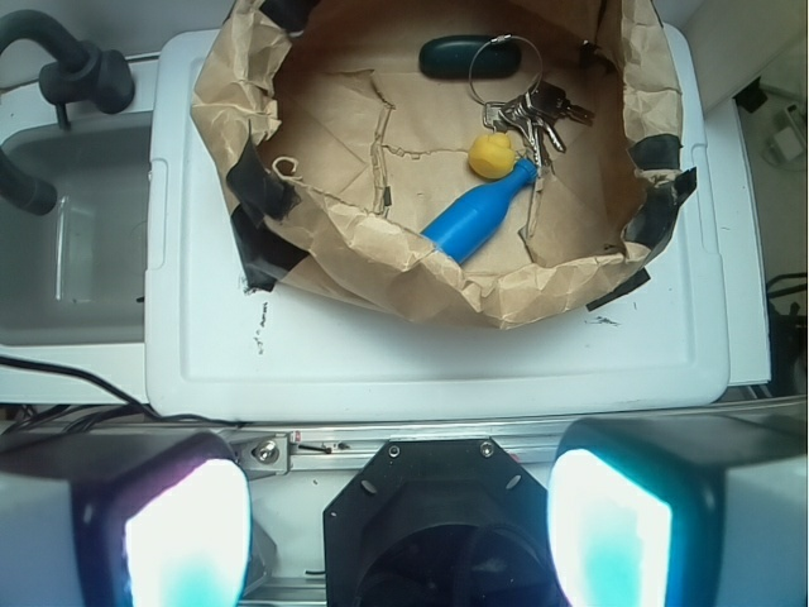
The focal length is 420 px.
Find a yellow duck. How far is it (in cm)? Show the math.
Location: (492, 153)
Edge pixels: (468, 156), (517, 156)
Size in the image = 517 − 468 = 49 px
True size ≈ 3.3 cm
Depth = focal length × true size / size in the image = 420 × 3.3 / 49 = 28.3 cm
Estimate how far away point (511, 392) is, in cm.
28.5
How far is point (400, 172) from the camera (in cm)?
29.9
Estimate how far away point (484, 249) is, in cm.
29.0
